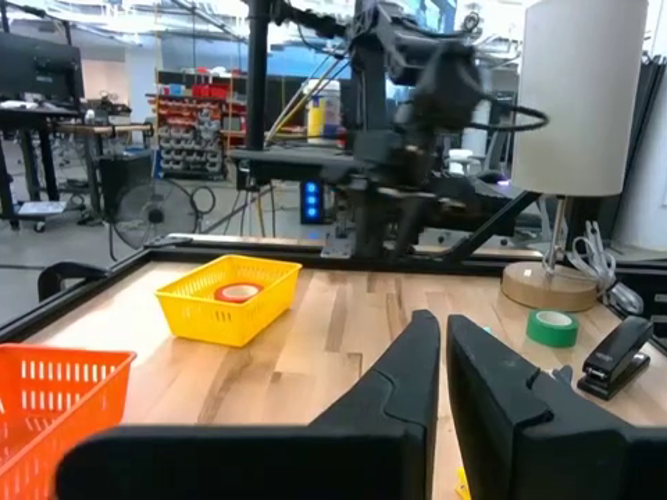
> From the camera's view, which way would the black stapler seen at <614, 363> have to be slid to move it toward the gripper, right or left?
left
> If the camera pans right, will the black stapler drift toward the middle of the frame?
yes
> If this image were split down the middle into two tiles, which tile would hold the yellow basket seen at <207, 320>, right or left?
left
